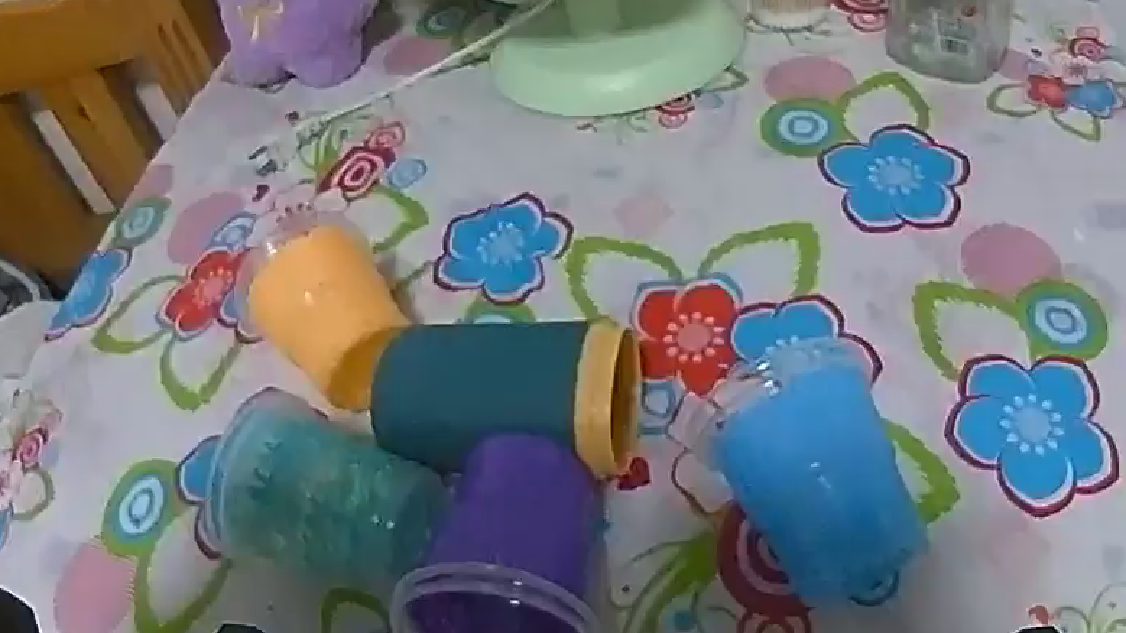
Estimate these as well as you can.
which way does the purple cup at <508, 557> need to move to get to the orange cup at <327, 314>? left or right?
Answer:
left
camera frame: the location of the orange cup at <327, 314> relative to the blue cup at <818, 477>, as left/right, up/down, forward/back distances?
Answer:
left by 8.1 inches / up by 2.6 inches / forward by 3.3 inches
From what you can see, is the blue cup at <818, 477> too wide to fit between fingers opened to 1 inch? True or false?
Answer:
true
If someone slid the orange cup at <327, 314> over to the purple cup at <508, 557>, would it travel up or down in the frame?
Answer:
down
